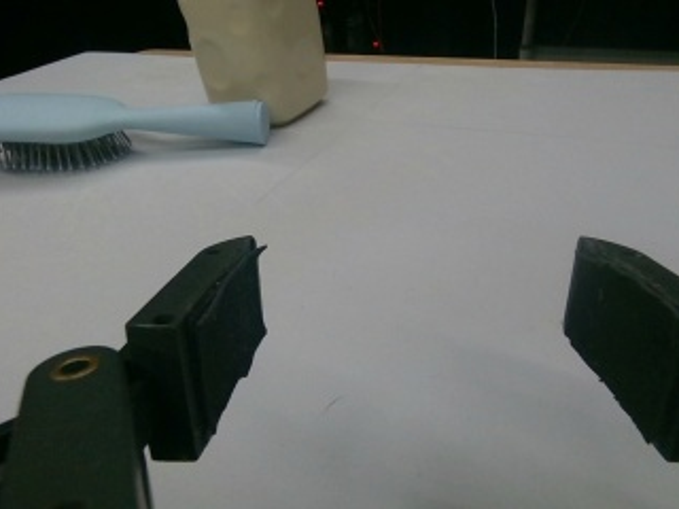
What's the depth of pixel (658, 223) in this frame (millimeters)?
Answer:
207
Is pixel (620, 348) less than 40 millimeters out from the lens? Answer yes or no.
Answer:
no
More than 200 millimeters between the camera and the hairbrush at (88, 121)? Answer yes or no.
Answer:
yes
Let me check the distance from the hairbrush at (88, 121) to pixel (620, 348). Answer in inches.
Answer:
13.7
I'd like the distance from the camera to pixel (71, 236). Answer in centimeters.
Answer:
27.1
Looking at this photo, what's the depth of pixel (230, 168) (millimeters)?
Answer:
317
